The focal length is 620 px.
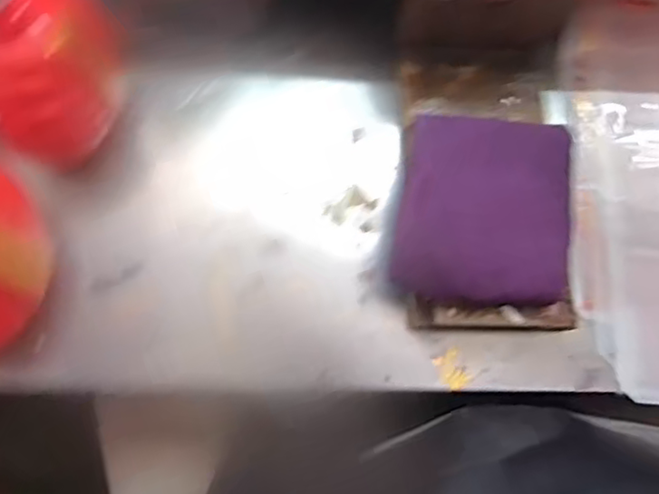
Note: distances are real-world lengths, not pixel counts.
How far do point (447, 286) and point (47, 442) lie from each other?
0.647 metres

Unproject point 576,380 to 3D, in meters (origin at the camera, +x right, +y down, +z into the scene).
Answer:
(0.177, 0.091, 0.468)

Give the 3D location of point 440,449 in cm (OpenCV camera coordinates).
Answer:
(5.7, 10.2, 34.1)

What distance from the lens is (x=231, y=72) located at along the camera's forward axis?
0.519 m

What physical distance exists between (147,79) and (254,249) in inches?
6.64

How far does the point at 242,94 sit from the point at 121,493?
0.362 meters

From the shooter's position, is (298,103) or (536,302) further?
(298,103)

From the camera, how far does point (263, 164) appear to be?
53.0 centimetres

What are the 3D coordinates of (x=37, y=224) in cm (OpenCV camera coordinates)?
(-21.3, -1.9, 44.8)

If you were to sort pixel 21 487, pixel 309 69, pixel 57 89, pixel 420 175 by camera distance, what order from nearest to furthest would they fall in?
pixel 57 89 → pixel 420 175 → pixel 309 69 → pixel 21 487

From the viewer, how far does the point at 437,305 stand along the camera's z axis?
0.448 meters

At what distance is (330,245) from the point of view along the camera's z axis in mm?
481

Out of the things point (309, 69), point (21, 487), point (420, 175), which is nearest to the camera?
point (420, 175)

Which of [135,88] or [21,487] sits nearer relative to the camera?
[135,88]

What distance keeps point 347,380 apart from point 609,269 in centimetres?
21.8

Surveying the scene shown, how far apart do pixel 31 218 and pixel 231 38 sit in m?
0.215

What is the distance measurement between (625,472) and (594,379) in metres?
0.162

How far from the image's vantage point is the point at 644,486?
306 mm

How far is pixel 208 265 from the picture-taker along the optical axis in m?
0.482

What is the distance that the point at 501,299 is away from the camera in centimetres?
44.8

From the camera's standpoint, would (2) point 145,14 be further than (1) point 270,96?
No

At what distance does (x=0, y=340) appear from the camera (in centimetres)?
42.4

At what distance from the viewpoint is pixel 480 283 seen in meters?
0.452
